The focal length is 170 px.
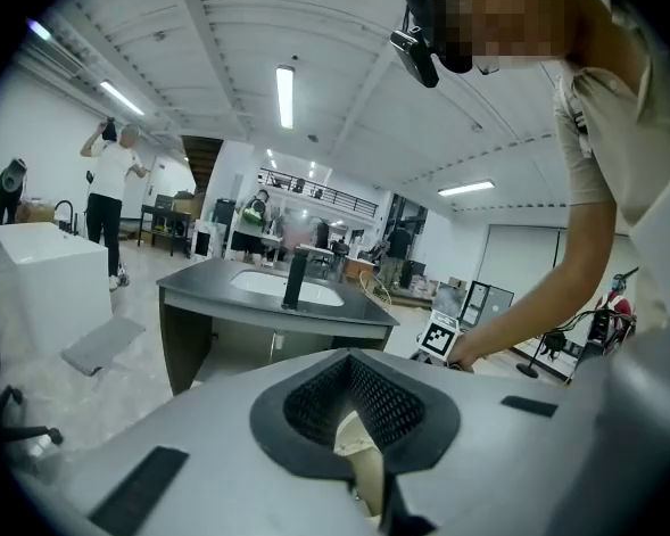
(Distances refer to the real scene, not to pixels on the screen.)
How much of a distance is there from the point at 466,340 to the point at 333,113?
310.3 cm

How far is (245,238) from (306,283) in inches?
104.01

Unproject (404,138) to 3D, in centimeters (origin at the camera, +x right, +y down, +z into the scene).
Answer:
(107.9, -207.1, 217.4)

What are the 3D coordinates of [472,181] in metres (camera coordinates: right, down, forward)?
(2.661, -1.689, 2.503)

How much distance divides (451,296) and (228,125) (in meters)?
6.317

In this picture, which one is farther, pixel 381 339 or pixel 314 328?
pixel 381 339

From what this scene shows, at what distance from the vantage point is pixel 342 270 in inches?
157.00

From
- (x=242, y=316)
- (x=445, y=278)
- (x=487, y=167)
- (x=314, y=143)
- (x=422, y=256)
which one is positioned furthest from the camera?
(x=422, y=256)

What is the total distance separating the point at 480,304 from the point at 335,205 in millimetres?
5787

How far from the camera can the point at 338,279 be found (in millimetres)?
4118

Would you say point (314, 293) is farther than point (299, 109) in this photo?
No

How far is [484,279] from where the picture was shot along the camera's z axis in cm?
332.8

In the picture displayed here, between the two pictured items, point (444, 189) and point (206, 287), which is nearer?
point (206, 287)

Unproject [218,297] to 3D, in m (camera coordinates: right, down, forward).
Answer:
(-0.324, 0.083, 0.426)

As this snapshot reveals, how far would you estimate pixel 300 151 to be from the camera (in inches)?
126.36

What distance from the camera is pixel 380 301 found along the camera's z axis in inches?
151.54

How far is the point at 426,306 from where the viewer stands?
4160 mm

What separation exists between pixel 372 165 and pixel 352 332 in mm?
3910

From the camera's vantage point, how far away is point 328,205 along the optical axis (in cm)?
644.1

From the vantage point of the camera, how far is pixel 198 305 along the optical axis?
0.411m

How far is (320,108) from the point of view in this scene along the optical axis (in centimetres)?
201.6

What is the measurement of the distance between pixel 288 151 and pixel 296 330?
3861mm

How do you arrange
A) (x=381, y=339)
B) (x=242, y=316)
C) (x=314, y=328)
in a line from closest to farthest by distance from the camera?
(x=242, y=316) → (x=314, y=328) → (x=381, y=339)
